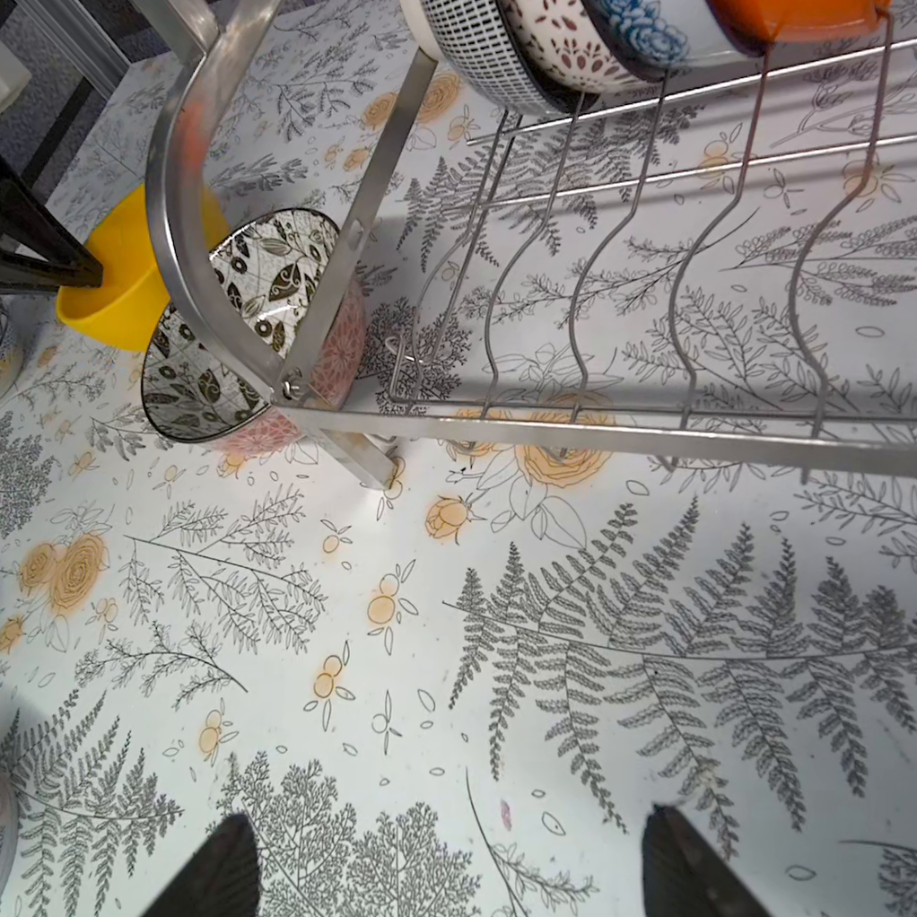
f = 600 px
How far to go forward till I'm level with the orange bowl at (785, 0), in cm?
16 centimeters
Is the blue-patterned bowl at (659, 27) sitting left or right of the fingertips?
right
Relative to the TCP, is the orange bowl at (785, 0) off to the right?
yes
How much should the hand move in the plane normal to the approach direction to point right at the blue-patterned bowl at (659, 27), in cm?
right: 6 centimeters, then up: 13 centimeters
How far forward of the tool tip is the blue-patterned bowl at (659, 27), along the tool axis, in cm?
17 centimeters
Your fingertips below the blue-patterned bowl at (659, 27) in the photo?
yes
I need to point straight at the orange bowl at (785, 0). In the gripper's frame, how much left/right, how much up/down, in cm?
right: 10 centimeters, then up: 13 centimeters
